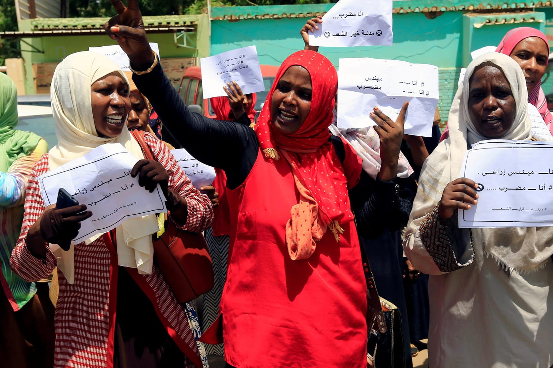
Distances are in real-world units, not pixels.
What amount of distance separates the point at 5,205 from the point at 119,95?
3.18ft

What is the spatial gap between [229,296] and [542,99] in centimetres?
270

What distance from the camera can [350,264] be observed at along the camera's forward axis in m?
2.38

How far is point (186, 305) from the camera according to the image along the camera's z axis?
8.71ft

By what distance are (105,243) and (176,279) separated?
1.17 ft

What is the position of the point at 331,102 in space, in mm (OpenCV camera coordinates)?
(255, -380, 2527)

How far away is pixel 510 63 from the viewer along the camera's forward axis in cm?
255

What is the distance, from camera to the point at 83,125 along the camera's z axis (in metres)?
2.36

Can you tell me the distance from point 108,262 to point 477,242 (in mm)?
1656

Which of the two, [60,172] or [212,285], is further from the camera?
[212,285]

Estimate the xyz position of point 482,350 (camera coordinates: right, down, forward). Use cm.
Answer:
(95, 77, 253)

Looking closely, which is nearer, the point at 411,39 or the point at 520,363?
the point at 520,363

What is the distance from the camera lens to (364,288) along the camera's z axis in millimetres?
2445

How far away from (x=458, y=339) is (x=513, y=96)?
3.81 ft

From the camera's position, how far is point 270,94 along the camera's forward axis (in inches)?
97.3

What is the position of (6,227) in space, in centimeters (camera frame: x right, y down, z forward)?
(-148, 24, 298)

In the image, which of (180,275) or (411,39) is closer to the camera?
(180,275)

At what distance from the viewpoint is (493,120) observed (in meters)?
2.51

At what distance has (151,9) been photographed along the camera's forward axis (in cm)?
2008

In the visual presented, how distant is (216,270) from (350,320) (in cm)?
185

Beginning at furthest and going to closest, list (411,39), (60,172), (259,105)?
(411,39) > (259,105) > (60,172)

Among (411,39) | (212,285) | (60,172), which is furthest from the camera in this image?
(411,39)

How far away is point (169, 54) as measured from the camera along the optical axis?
16.7 metres
